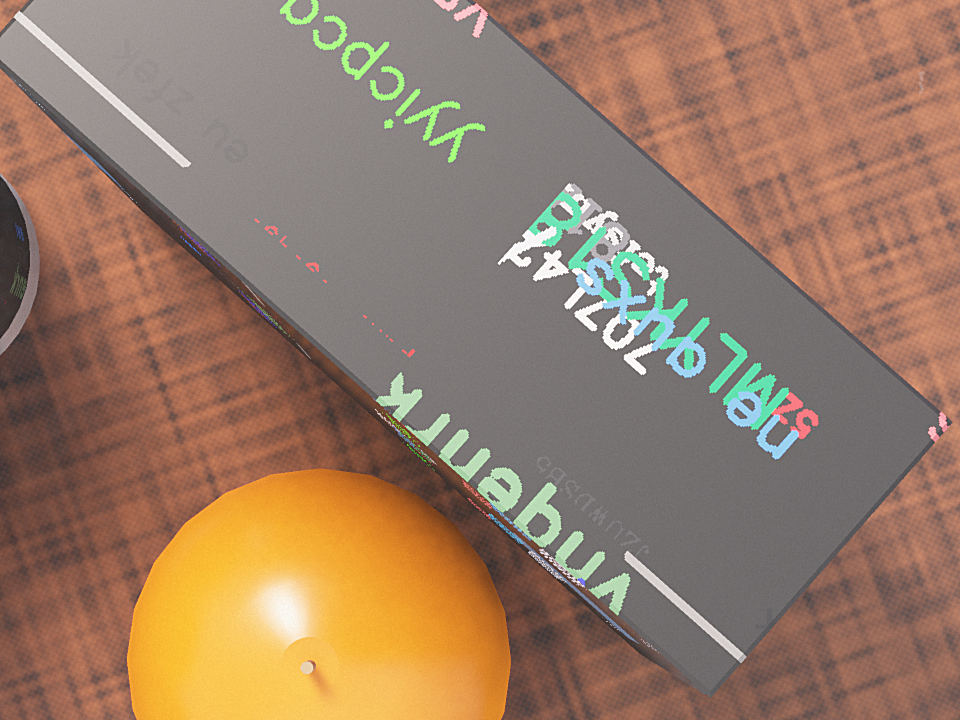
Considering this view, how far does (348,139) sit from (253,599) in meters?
0.162

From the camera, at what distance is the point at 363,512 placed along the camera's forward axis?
616 mm

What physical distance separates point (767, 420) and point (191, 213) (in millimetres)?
96

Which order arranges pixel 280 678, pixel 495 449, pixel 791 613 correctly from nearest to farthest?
pixel 495 449
pixel 280 678
pixel 791 613

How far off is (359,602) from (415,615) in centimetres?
1.2

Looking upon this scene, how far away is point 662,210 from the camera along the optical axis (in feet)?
1.532

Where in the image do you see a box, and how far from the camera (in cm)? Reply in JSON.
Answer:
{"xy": [500, 292], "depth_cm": 46.6}

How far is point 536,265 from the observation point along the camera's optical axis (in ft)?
1.530

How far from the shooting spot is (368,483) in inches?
24.73

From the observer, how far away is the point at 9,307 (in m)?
0.655

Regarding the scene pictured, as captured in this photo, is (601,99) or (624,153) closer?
(624,153)

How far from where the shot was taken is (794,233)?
2.238ft

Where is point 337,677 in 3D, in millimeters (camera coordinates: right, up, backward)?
(-29, -64, -600)

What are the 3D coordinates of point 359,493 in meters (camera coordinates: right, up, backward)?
(-0.025, -0.028, -0.622)

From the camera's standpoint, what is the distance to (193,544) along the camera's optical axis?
2.033 feet

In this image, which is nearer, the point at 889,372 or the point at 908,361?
the point at 889,372

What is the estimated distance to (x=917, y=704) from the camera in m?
0.675

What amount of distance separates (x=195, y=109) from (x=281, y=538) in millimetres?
161
